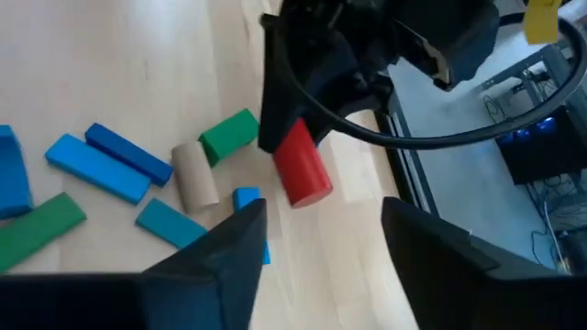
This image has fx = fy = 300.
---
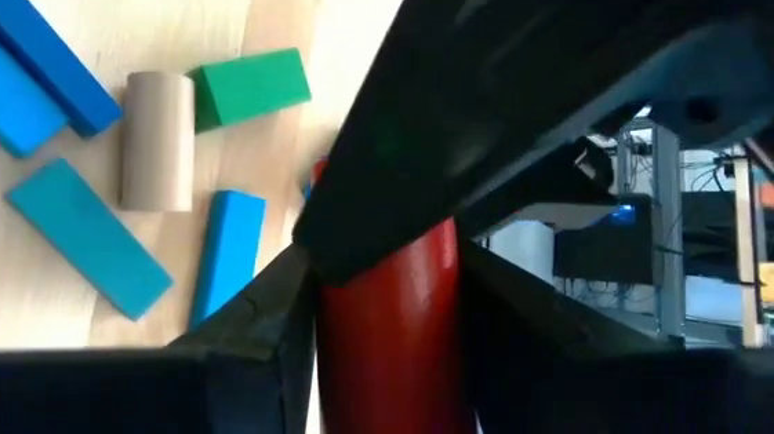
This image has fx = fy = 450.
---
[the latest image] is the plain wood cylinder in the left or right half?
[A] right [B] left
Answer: [B] left
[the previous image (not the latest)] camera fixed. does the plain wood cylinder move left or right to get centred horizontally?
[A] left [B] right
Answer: [B] right
